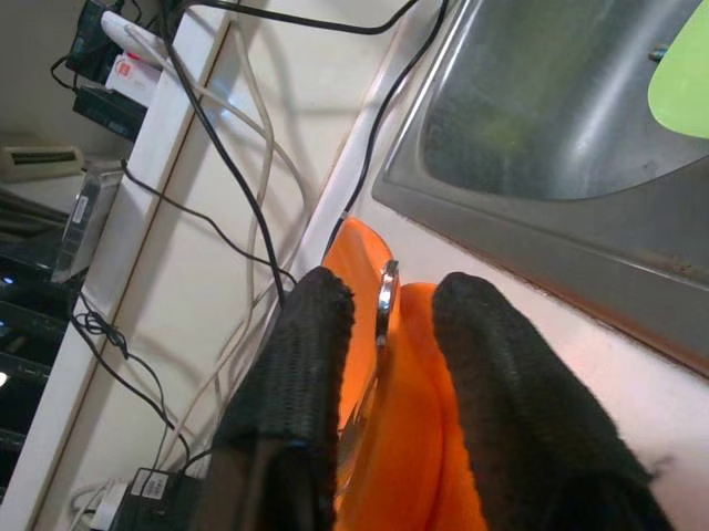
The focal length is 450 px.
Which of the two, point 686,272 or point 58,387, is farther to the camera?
point 58,387

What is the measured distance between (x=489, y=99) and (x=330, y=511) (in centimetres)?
43.7

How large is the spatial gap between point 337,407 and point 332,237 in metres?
0.444

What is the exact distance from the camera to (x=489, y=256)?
22.1 centimetres

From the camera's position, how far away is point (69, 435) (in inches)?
21.80

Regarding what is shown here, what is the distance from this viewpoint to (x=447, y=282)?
0.099 m

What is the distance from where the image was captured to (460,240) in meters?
0.257

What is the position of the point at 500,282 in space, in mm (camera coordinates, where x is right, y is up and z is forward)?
(65, -6, 204)

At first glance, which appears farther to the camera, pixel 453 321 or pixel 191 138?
pixel 191 138

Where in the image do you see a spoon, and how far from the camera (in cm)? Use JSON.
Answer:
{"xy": [386, 291], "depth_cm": 11.3}

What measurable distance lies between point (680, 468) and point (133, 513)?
56.1 centimetres

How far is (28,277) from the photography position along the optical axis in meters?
0.526

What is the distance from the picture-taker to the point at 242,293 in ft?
1.773

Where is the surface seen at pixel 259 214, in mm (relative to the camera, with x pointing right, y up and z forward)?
(-101, 57, 451)

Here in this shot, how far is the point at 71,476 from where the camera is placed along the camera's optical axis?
0.580 m

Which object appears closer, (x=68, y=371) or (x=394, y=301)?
(x=394, y=301)

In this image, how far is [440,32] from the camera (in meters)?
0.478

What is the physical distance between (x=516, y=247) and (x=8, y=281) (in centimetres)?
58.6
